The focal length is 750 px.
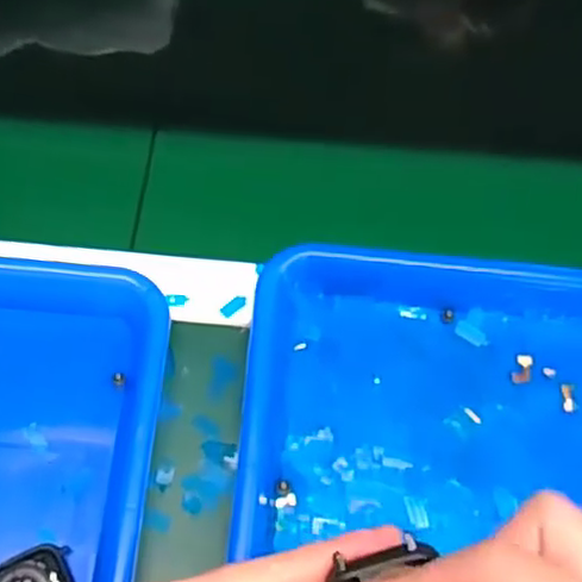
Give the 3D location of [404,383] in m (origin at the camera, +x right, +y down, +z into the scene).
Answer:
(0.057, 0.048, 0.395)

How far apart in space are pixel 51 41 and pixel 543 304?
58.2 cm

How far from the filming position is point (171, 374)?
0.39 meters

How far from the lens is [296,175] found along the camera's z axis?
2.450 feet

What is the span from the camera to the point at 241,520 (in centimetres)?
33.4

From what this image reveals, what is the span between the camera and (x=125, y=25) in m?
0.77

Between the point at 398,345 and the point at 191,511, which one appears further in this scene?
the point at 398,345

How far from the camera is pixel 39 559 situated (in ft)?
1.06

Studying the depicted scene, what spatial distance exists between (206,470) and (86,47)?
0.57 m

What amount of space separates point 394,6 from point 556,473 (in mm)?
646

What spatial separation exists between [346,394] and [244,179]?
401 mm

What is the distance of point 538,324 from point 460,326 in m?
0.04

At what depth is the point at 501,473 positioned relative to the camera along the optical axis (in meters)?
0.37

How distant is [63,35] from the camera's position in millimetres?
763

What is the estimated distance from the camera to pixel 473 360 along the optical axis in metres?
0.41

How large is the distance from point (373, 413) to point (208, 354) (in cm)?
9.1

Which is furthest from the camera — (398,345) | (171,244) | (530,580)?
(171,244)

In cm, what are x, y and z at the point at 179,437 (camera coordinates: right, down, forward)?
(-5.7, 7.4, 37.5)

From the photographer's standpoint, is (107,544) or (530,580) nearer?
(530,580)

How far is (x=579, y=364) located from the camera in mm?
408

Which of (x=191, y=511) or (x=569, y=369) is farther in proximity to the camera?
(x=569, y=369)

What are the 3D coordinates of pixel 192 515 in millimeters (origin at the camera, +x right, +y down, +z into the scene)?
(-48, 108, 357)

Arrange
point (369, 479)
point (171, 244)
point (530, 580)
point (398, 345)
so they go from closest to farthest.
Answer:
point (530, 580), point (369, 479), point (398, 345), point (171, 244)
